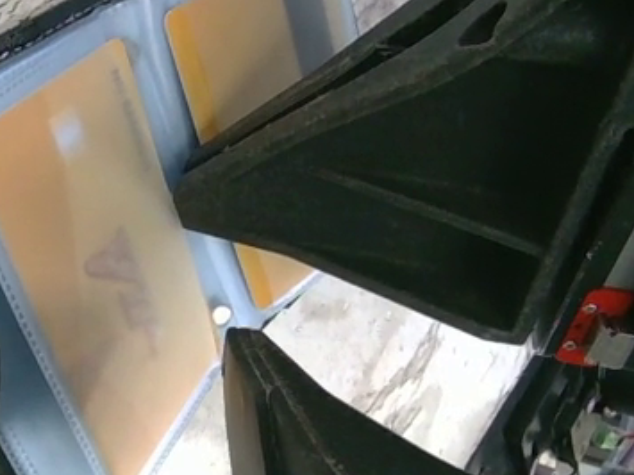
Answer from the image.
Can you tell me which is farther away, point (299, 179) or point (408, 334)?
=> Point (408, 334).
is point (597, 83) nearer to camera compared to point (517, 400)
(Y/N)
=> Y.
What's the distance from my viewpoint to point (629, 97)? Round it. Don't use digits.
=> Thirteen centimetres.
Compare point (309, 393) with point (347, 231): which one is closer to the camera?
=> Point (309, 393).
